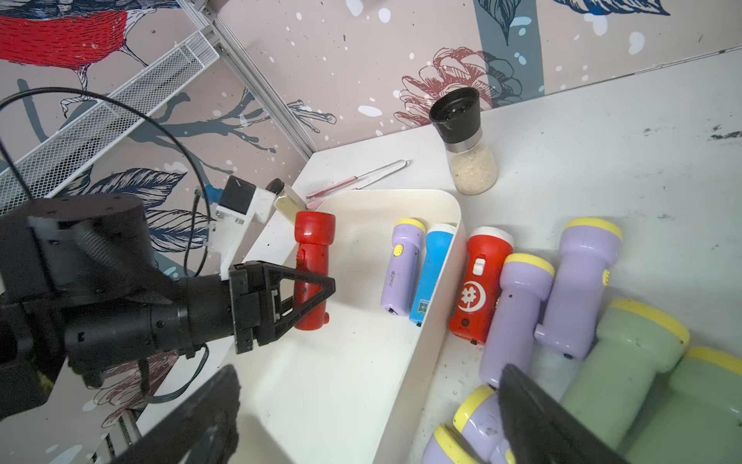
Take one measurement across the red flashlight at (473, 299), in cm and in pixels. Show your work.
Real size ≈ 11.6 cm
Edges: (462, 338), (496, 228)
Size in the image = sqrt((496 - 462)^2 + (338 - 228)^2) = 115 px
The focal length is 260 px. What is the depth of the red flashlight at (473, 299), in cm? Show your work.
Depth = focal length * real size / size in the image = 260 * 11.6 / 115 = 26.2 cm
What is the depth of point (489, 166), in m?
0.366
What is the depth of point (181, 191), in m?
0.597
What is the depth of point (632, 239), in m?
0.259
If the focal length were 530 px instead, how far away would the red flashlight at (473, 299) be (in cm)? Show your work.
Depth = focal length * real size / size in the image = 530 * 11.6 / 115 = 53.5 cm
